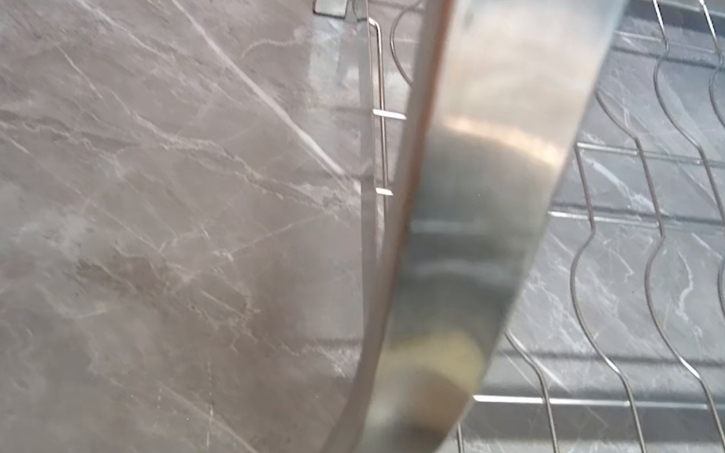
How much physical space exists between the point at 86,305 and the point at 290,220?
0.309 ft

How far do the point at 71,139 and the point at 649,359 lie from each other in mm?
300

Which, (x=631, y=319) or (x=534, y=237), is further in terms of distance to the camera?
(x=631, y=319)

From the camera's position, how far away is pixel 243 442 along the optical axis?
0.200m

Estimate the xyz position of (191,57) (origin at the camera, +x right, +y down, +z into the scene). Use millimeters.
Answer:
(-91, -83, 294)

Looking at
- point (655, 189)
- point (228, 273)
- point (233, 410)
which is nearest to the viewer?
point (233, 410)

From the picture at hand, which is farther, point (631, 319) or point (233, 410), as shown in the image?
point (631, 319)

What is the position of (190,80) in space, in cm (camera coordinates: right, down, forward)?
(-9.0, -7.0, 28.7)

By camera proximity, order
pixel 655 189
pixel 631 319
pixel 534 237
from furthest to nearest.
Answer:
pixel 655 189 → pixel 631 319 → pixel 534 237

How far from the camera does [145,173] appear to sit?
25.4cm

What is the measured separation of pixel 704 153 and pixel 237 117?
0.289 meters

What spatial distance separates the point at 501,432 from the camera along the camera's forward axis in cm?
21.9

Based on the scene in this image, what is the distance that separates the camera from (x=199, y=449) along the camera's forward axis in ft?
0.645

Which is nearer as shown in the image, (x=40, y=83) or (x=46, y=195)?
(x=46, y=195)

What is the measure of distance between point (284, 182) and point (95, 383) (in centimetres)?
12.0

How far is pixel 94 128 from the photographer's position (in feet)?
0.857

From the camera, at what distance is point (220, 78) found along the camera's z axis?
291 millimetres

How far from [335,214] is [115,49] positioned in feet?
0.468

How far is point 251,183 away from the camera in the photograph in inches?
10.28

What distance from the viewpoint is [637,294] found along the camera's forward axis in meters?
0.266

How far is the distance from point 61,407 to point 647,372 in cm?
26.3

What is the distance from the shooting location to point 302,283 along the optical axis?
0.785 ft

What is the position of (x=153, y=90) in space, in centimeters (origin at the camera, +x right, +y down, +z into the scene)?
(-10.6, -6.3, 27.9)
